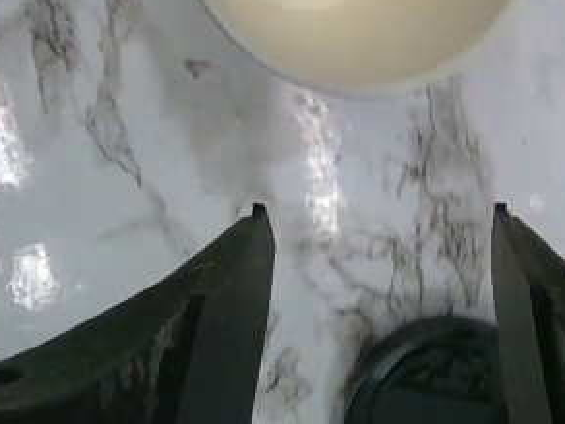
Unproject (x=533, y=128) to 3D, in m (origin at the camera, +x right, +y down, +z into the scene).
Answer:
(0.105, -0.035, 0.307)

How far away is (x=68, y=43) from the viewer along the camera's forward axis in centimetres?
27.5

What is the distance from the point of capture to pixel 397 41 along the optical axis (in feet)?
0.67

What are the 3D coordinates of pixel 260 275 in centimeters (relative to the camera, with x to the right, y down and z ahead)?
(-0.4, 1.1, 14.1)

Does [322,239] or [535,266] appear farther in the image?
[322,239]

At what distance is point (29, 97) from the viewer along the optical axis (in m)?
0.28

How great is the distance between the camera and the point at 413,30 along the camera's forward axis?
0.21 meters

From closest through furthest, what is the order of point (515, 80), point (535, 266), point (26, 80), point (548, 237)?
point (535, 266) → point (26, 80) → point (515, 80) → point (548, 237)

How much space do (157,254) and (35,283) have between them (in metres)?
0.04

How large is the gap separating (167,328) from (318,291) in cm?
22.3

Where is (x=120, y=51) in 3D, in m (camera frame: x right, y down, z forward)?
(-0.057, -0.057, 0.278)

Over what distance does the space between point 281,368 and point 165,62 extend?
13.3 cm

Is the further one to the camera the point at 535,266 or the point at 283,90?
the point at 283,90

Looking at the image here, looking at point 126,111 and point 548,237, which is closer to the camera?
point 126,111

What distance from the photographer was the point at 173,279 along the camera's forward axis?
0.12 meters

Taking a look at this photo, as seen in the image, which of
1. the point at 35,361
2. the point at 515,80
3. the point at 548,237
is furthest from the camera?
the point at 548,237

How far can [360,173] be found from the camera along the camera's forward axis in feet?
1.00

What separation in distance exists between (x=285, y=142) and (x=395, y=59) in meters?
0.11

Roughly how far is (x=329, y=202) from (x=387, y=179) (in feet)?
0.08

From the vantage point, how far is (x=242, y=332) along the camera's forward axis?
0.421ft

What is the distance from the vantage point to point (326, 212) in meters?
0.31

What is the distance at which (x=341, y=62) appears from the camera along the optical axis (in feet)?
0.66

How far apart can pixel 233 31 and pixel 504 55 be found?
160mm
